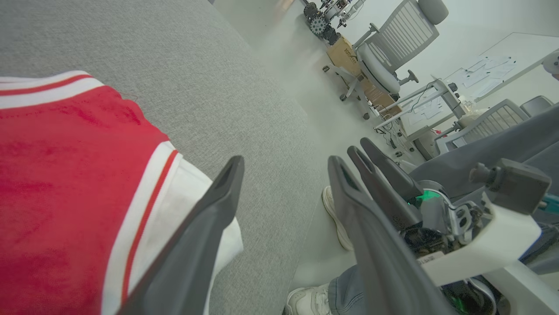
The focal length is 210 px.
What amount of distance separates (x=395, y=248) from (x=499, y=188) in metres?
0.149

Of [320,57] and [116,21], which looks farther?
[320,57]

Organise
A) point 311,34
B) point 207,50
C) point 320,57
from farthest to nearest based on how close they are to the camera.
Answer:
point 311,34 > point 320,57 > point 207,50

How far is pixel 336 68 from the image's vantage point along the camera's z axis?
2.476 meters

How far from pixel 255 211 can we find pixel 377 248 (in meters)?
0.166

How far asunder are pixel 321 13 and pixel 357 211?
3250 millimetres

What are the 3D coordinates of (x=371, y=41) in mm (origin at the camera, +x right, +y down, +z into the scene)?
(850, -1001, 1942)

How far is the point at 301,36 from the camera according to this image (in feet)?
7.989

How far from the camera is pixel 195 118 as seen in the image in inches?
8.56

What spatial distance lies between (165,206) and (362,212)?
10.7cm

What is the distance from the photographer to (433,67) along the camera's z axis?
2.852m

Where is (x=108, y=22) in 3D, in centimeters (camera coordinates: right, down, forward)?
(-17.0, -12.7, 20.4)

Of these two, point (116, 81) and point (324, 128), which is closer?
point (116, 81)

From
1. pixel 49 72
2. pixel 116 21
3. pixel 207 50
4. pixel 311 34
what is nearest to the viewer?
pixel 49 72

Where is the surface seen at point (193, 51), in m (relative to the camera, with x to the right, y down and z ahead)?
(-0.111, -0.129, 0.276)

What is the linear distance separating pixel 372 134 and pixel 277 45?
4.077 feet

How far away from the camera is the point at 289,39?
213.0cm

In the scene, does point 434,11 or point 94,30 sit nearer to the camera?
point 94,30

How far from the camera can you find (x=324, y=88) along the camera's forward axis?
2026 millimetres

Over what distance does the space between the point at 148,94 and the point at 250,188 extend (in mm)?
133

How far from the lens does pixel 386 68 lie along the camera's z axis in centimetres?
210.3

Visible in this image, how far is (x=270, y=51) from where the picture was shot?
171.1 cm

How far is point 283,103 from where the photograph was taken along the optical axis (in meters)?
0.392
